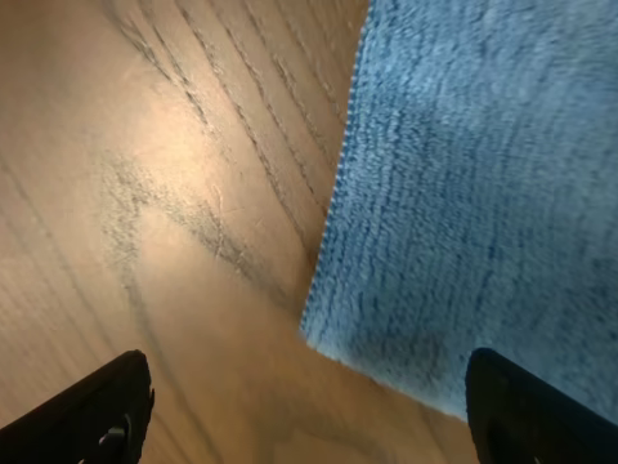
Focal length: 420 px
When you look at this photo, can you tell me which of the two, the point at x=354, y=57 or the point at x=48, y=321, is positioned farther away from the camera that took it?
the point at x=48, y=321
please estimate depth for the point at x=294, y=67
0.116 m
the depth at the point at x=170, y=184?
0.134 m
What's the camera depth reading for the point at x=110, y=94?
0.129 m
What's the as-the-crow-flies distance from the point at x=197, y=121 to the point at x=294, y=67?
0.034 m
